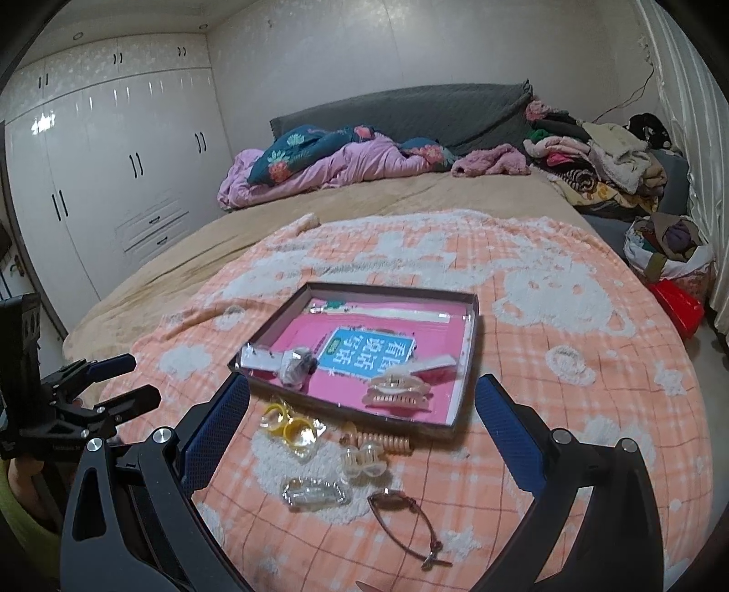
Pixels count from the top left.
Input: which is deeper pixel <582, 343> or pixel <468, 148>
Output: The farther one is pixel <468, 148>.
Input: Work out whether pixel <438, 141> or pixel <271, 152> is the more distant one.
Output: Pixel <438, 141> is deeper.
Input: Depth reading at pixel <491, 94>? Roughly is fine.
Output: Roughly 1.4 metres.
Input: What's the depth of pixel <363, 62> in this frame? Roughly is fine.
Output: 1.7 metres from the camera.
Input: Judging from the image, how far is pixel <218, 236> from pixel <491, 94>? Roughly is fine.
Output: Around 2.0 metres.
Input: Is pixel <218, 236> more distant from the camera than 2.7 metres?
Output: no
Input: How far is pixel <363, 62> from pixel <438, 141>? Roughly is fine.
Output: It comes to 1.0 metres.
